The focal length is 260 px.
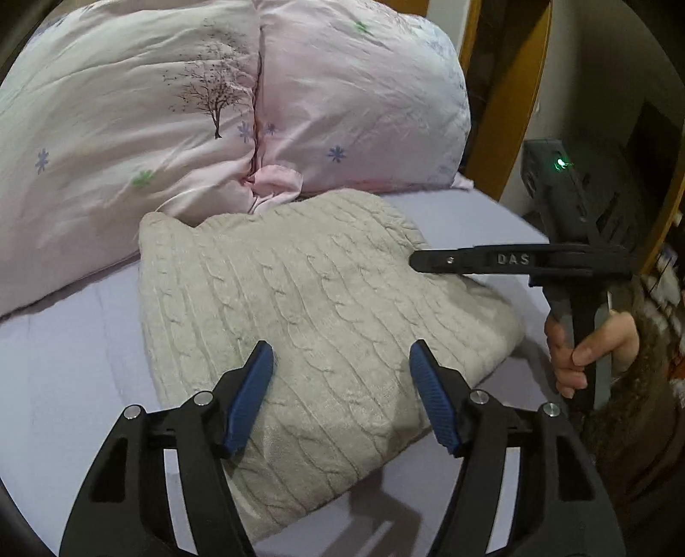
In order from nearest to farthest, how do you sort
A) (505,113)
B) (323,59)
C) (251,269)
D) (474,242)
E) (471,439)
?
1. (471,439)
2. (251,269)
3. (323,59)
4. (474,242)
5. (505,113)

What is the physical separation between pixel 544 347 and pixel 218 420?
0.288 metres

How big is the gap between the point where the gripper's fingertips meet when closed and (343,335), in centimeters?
0.7

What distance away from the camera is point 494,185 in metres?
1.351

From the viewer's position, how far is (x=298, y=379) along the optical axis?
4.31 inches

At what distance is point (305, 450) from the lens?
3.45 inches

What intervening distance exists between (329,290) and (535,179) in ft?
0.542

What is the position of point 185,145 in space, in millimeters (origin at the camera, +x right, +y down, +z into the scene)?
(-148, -127, 196)

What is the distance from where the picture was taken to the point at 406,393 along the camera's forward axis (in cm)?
11.1

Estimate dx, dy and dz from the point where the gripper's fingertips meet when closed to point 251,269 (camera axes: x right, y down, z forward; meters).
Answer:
(-0.052, -0.041, 0.020)

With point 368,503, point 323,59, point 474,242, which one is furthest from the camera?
point 474,242

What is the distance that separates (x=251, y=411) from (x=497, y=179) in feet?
5.620

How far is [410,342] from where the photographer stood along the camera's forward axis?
0.132 metres

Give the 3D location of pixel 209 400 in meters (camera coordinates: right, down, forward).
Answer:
(-0.042, 0.038, 0.070)

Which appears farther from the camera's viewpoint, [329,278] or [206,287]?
[329,278]

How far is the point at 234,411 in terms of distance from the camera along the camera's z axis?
0.072 m

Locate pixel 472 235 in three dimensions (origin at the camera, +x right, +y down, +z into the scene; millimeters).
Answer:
(196, -65, 358)

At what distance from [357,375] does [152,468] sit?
9.3 cm

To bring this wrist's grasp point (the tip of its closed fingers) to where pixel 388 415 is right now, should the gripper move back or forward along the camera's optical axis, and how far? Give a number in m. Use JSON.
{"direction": "back", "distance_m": 0.027}

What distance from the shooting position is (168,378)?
0.100 m

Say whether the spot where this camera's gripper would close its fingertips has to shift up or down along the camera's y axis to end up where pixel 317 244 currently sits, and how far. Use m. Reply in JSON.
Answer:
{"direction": "up", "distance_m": 0.059}

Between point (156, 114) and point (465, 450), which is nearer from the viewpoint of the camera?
point (465, 450)

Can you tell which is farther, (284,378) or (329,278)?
(329,278)

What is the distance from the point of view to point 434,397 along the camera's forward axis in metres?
0.083

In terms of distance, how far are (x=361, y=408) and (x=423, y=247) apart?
137 mm

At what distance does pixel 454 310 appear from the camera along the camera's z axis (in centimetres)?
15.6

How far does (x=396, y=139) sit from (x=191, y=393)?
376 millimetres
